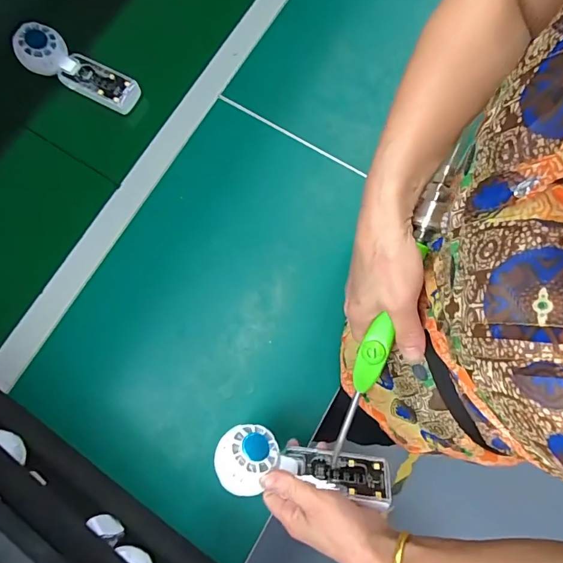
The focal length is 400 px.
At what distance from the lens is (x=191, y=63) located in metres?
0.786

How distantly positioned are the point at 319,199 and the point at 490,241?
0.388m

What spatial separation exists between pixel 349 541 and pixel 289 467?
9.4 cm

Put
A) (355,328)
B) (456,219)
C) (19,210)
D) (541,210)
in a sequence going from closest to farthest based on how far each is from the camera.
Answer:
(541,210), (456,219), (355,328), (19,210)

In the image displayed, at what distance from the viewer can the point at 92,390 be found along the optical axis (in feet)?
1.647

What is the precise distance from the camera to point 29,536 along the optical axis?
1.114 feet

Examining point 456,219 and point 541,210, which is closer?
point 541,210

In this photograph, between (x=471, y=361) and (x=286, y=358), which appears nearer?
(x=471, y=361)

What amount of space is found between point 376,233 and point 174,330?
1.080 feet

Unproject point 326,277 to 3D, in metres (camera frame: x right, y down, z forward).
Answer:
(0.061, -0.006, 0.537)

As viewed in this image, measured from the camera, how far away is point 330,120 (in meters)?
0.586

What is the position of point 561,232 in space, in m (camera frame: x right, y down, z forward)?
(0.115, -0.020, 0.162)

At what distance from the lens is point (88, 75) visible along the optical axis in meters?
0.564

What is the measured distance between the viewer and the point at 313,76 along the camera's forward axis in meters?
0.606

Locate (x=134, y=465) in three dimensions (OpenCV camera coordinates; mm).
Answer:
(-175, 219, 491)

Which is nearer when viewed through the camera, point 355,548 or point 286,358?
point 355,548

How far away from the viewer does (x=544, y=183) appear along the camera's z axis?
16.1 cm

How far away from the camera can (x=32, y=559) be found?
327 millimetres

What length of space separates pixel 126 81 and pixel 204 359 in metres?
0.400

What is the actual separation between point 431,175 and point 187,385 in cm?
37.5

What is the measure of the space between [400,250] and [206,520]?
15.96 inches

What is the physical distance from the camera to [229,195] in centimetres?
56.1

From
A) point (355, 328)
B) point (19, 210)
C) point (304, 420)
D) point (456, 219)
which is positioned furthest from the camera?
point (19, 210)
